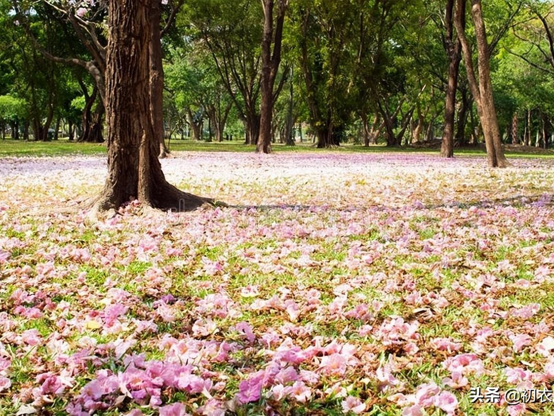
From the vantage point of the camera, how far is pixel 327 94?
36.4m

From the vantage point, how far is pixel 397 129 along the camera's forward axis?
241 feet

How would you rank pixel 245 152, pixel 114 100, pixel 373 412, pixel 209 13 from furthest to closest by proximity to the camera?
1. pixel 209 13
2. pixel 245 152
3. pixel 114 100
4. pixel 373 412

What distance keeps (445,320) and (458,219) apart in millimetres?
3664

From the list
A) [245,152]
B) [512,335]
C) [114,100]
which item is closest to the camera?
[512,335]

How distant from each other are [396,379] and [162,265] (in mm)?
2821

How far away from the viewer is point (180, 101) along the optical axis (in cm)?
5200

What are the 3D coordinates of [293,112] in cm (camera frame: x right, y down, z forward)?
(170, -969, 5586)

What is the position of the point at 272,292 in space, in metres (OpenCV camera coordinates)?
(-0.04, 0.66, 4.31)

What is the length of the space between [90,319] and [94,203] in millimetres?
4365

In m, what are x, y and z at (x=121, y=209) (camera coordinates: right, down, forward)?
(-2.11, 0.02, 7.50)

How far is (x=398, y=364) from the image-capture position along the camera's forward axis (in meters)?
3.02

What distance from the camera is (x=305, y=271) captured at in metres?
4.86

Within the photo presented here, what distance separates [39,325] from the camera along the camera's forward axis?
141 inches

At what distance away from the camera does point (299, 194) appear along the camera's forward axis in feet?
32.4

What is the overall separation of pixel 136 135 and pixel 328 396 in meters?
5.80

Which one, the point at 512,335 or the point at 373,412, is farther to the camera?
the point at 512,335

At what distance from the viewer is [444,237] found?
6043mm

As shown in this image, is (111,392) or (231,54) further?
(231,54)

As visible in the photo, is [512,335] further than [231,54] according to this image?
No

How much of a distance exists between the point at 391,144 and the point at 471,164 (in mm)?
24848

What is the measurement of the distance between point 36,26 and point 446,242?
37164 millimetres

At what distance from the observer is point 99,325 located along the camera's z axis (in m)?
3.53
